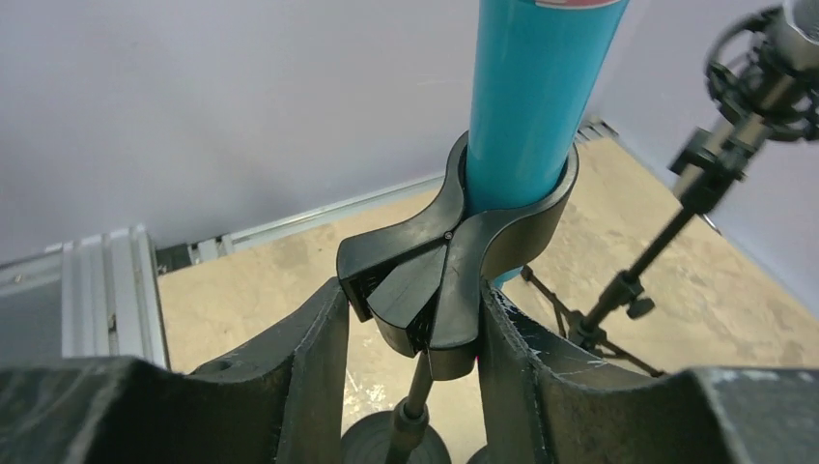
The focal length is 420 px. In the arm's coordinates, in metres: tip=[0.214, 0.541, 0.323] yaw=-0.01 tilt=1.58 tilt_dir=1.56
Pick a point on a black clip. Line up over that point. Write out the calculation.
Black clip: pixel (455, 281)
Where the gripper would land: (411, 311)
Offset right in the picture ≈ 0.011 m
Offset up in the picture ≈ -0.008 m (measured in the arm's xy plane; from this camera angle, the point appears above the landing spot)
Picture right, in the arm's axes = (cos(yaw), sin(yaw)) = (cos(-0.01), sin(-0.01)) = (1.000, -0.010)
Picture up, in the arm's axes = (-sin(yaw), cos(yaw)) = (0.010, 1.000)
Move = offset right · picture right + offset up · picture up = 0.011 · (1.000, -0.010) + (-0.008) · (0.010, 1.000) = (0.011, -0.008) m
Goal = tip + move = (0.214, 0.541) + (0.011, -0.008) = (0.225, 0.533) m
Length of the move = √(0.011² + (-0.008)²) = 0.014 m
Lined up to begin with (within 0.02 m)? 0.014 < 0.02, so yes
